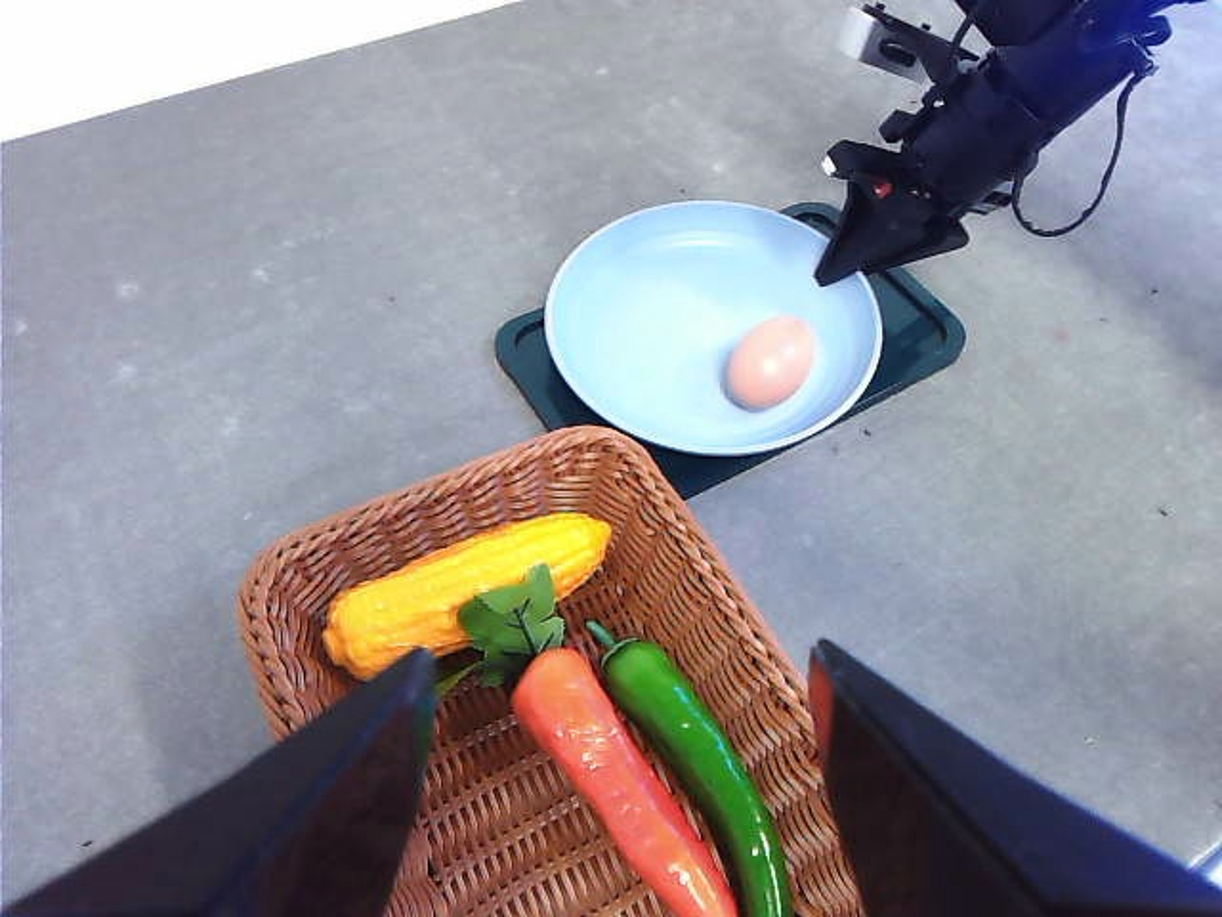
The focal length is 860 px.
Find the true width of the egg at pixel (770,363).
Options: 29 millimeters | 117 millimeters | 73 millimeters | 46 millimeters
46 millimeters
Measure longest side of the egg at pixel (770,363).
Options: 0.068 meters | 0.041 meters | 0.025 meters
0.068 meters
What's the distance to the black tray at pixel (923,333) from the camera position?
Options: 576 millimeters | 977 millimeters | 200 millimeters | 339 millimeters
576 millimeters
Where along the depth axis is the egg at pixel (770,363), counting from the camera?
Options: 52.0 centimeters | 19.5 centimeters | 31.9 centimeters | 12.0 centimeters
52.0 centimeters
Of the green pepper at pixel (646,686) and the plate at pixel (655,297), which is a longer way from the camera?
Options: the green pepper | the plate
the plate
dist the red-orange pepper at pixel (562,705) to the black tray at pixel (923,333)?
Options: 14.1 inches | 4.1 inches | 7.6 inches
14.1 inches
